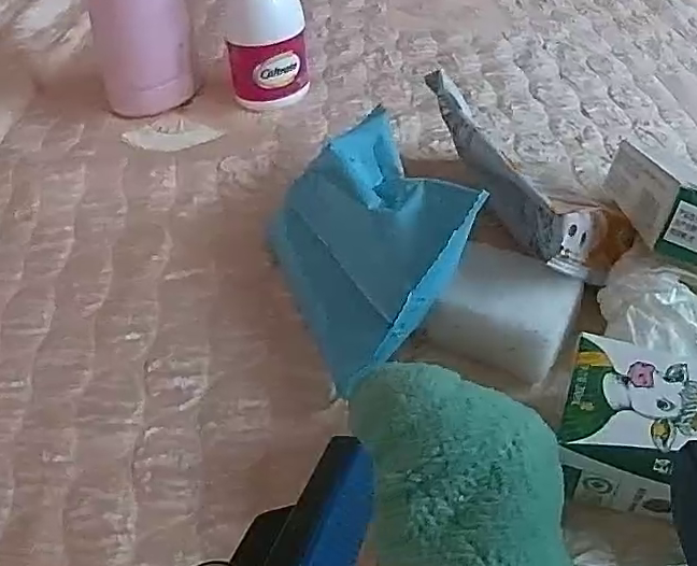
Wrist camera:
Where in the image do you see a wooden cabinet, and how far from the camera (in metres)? Not visible.
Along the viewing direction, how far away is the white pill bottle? 0.363 m.
